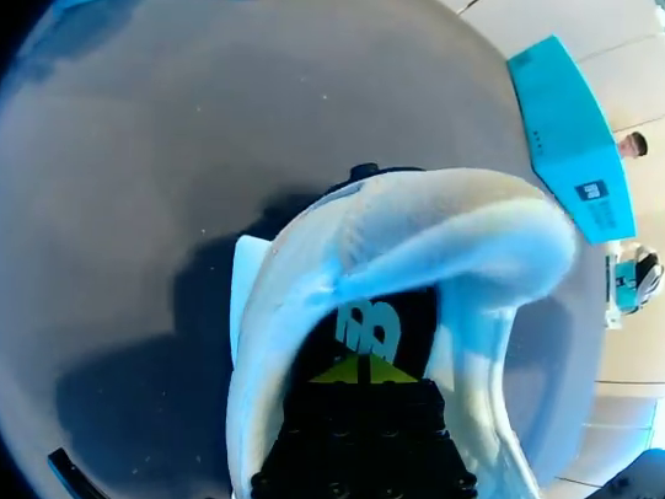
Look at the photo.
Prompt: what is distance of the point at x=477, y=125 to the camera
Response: Around 0.227 metres.

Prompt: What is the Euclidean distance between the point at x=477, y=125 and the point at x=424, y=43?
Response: Around 0.122 metres.

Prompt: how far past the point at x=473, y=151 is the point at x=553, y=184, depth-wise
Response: Around 0.064 metres.

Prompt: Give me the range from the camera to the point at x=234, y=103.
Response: Around 0.134 metres.

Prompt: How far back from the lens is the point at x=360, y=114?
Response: Around 0.167 metres.

